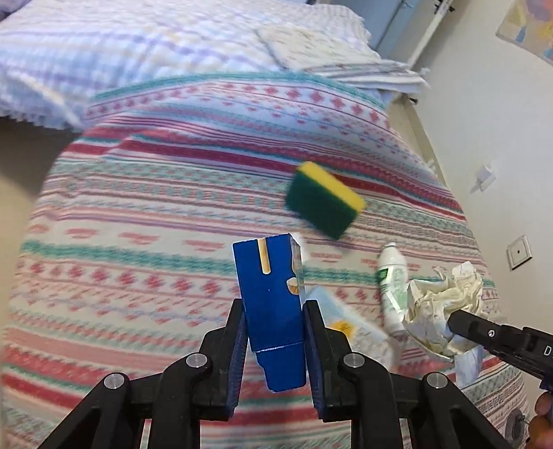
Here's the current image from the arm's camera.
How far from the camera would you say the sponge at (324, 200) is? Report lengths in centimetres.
Roughly 31.2 centimetres.
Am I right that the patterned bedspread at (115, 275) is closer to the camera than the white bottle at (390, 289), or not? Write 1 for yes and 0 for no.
1
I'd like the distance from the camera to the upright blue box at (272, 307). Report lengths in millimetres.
The depth is 113 millimetres.
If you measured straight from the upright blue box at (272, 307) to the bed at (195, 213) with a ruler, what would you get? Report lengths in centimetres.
Close to 21.5 centimetres.
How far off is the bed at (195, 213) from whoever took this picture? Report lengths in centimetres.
Approximately 30.3 centimetres.
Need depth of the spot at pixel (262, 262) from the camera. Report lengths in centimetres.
Around 11.5 centimetres.
